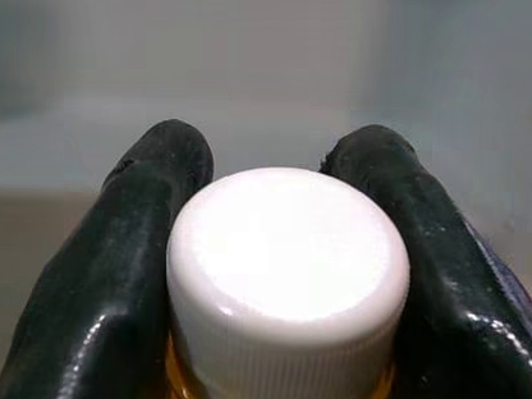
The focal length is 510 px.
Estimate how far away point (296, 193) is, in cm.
6.7
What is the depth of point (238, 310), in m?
0.055
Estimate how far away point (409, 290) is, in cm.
6.0
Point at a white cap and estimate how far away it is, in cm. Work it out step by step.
Position in the image: (288, 265)
Edge pixels: (168, 280), (398, 316)
Size in the image = sqrt((398 - 168)^2 + (316 - 280)^2) = 233 px
Physical size: about 2.6 cm
Distance from the camera = focal length * physical size / size in the image = 510 * 2.6 / 233 = 5.7 cm
